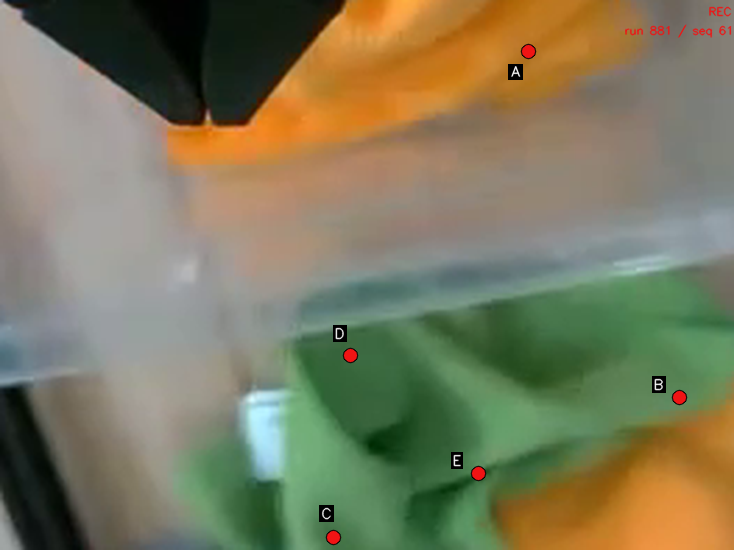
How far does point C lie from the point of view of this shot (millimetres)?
289 mm
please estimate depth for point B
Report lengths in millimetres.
295 mm
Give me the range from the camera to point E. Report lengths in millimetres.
301 mm
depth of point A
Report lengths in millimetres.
284 mm
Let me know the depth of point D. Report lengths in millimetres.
309 mm
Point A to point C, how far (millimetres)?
164 mm
